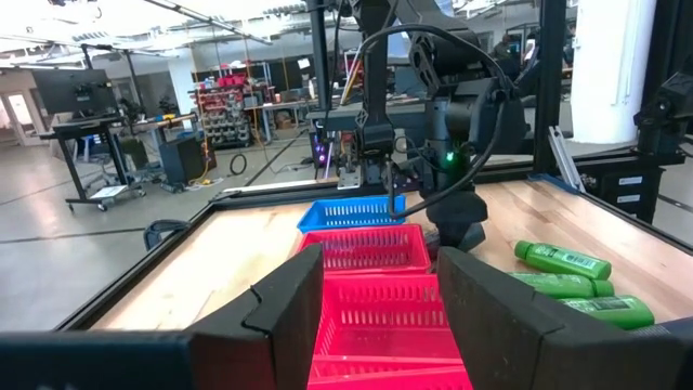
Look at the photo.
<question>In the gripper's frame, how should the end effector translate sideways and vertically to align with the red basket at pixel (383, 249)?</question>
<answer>1.5 inches right, 7.3 inches down</answer>
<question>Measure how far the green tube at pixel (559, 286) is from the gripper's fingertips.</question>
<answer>14.5 inches</answer>
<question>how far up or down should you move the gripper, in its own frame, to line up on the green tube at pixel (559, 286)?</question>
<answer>6.7 inches down</answer>
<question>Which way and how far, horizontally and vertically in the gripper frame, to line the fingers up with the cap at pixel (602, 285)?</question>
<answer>10.4 inches right, 6.4 inches down</answer>
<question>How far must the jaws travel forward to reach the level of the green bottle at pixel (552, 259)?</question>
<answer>11.5 inches</answer>
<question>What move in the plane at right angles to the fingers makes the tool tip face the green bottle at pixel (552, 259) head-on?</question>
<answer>9.7 inches right, 6.6 inches down</answer>
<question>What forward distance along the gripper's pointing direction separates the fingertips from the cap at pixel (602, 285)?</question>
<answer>9.0 inches</answer>
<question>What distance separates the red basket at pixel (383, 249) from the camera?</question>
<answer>19.8 inches</answer>
